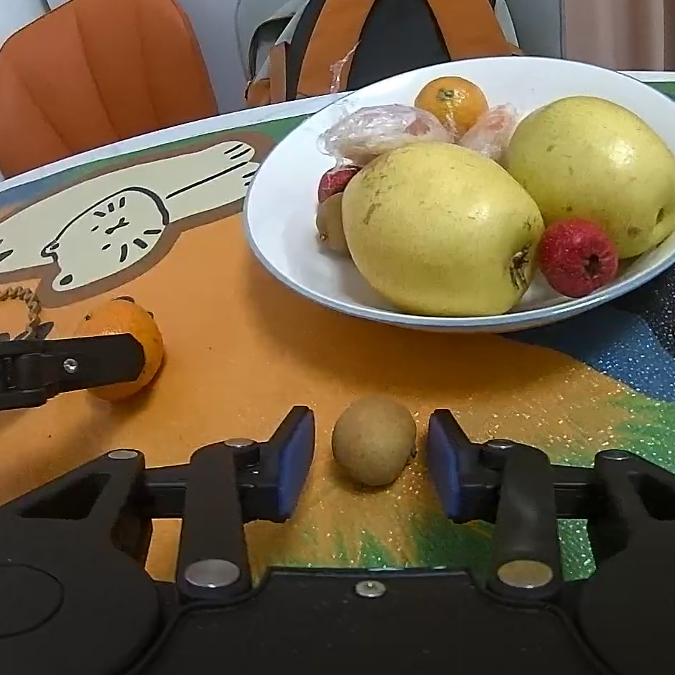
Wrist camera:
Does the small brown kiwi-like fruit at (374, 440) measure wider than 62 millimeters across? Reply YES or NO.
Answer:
NO
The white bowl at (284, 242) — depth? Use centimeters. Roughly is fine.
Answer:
21 centimeters
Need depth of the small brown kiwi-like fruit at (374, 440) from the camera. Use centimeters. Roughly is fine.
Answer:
15 centimeters
